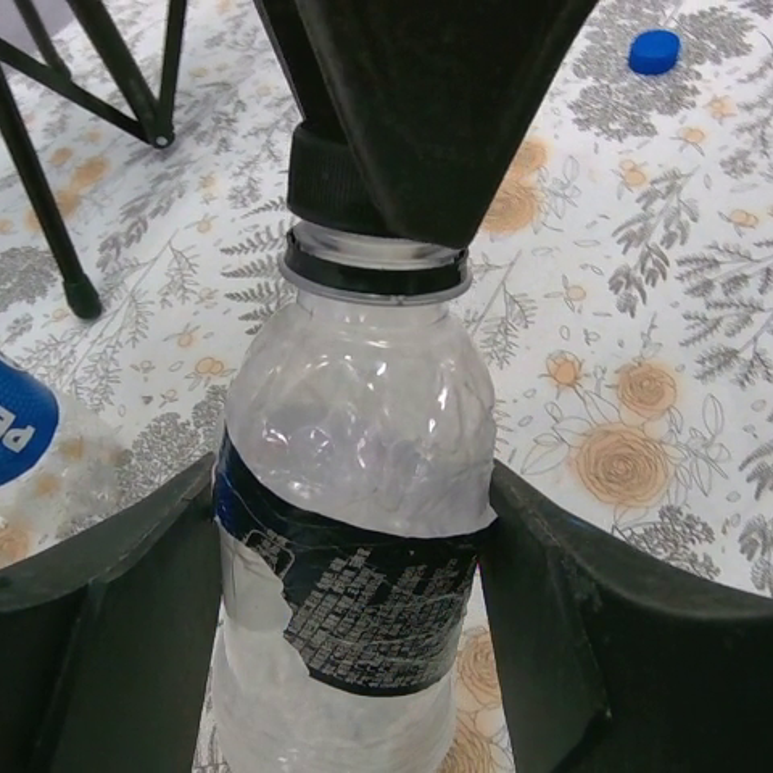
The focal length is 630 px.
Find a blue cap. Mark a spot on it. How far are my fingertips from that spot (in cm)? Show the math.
Where the fingertips would meet: at (355, 468), depth ~ 14.9 cm
Blue cap: at (654, 52), depth ~ 39.3 cm
Ahead = object depth - fingertip depth = 39.3 - 14.9 = 24.4 cm
Right of the fingertips ~ 18.6 cm
Down from the fingertips ~ -23.2 cm
Total distance = sqrt(ahead**2 + right**2 + down**2) = sqrt(24.4**2 + 18.6**2 + (-23.2)**2) = 38.5 cm
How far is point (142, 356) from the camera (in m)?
0.368
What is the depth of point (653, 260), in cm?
33.3
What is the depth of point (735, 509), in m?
0.266
